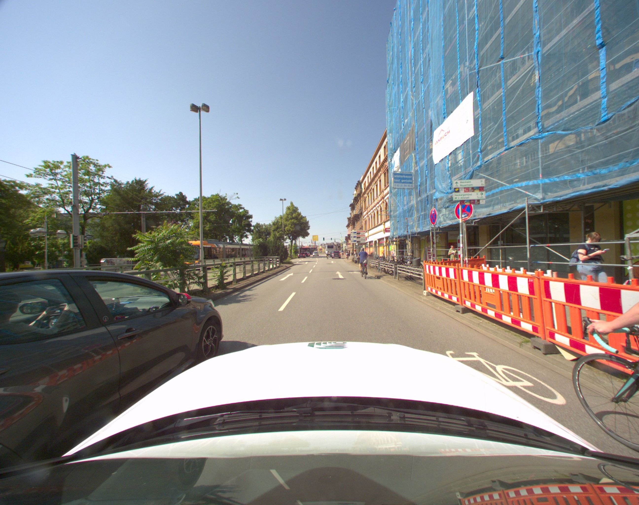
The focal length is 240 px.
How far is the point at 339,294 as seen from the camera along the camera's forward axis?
8768 millimetres

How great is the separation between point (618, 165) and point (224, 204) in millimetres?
59808

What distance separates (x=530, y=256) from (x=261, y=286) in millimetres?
10498

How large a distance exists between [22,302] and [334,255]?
46.8 meters

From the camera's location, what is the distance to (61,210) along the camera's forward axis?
39.5 m

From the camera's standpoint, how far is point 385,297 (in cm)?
807

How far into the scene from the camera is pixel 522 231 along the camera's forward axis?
28.3 feet

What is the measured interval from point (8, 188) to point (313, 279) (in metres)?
35.2

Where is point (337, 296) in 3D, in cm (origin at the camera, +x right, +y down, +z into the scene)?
(48, 155, 829)

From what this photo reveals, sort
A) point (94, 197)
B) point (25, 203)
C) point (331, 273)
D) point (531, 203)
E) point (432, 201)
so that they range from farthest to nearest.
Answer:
1. point (94, 197)
2. point (25, 203)
3. point (331, 273)
4. point (432, 201)
5. point (531, 203)

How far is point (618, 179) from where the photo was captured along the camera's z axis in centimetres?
490

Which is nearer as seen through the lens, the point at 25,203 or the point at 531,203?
the point at 531,203

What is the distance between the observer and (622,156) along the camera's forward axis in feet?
15.8

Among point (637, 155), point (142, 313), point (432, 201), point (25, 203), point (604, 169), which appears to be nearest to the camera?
point (142, 313)

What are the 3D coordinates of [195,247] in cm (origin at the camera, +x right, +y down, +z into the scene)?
(-466, -11, 863)

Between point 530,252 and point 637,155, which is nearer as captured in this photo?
point 637,155

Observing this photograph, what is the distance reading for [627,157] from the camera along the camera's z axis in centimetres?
476

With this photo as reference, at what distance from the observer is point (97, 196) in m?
41.8

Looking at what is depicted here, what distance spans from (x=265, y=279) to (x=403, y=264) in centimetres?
852

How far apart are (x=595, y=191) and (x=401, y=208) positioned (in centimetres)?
1360

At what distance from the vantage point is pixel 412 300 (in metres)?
7.36

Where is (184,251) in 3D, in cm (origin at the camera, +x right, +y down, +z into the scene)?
(-459, 1, 784)

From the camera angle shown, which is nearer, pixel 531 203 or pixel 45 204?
pixel 531 203
